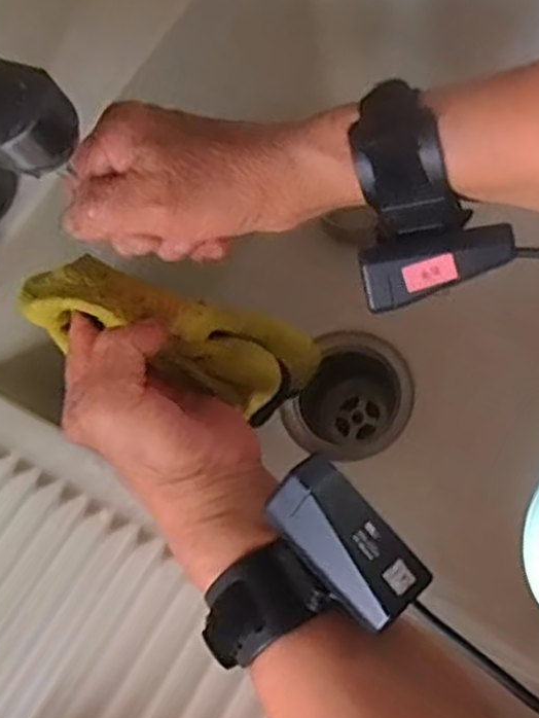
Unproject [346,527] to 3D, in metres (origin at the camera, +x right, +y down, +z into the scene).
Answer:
(0.031, 0.065, 0.288)

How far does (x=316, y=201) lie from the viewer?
31.9 cm

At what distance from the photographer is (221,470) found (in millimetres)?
339

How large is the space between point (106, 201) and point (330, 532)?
0.160m

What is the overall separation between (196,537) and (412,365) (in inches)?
12.42

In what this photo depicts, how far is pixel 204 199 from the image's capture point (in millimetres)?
313

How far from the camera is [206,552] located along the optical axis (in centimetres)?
32.7

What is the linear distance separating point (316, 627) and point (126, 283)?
0.183 m

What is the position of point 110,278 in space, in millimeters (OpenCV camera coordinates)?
(-71, -37, 380)

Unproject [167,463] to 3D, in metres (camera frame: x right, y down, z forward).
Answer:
(-0.040, 0.045, 0.332)

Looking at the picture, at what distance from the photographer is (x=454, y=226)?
318mm

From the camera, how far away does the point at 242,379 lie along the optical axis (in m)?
0.404

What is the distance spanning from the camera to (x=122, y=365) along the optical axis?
0.334 metres

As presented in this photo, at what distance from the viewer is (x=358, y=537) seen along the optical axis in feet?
0.942

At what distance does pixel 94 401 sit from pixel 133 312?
55mm

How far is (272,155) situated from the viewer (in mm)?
311

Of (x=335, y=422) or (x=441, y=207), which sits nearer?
(x=441, y=207)

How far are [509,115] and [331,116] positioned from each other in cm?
7.1

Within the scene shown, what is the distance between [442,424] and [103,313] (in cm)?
32.6
